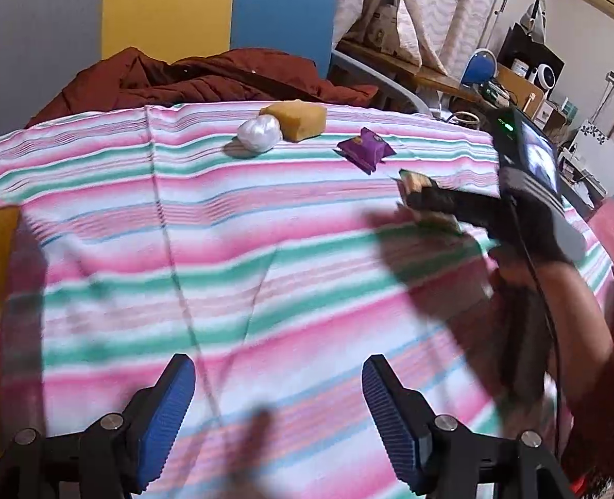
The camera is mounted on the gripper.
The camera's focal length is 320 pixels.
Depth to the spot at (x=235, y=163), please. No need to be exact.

Roughly 296 millimeters

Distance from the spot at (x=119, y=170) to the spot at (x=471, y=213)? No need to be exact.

Roughly 298 millimeters

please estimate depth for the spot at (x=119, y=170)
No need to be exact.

Roughly 252 millimeters

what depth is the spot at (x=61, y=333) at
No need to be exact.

Roughly 142 millimeters

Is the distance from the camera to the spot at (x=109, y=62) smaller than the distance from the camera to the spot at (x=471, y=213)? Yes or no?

No

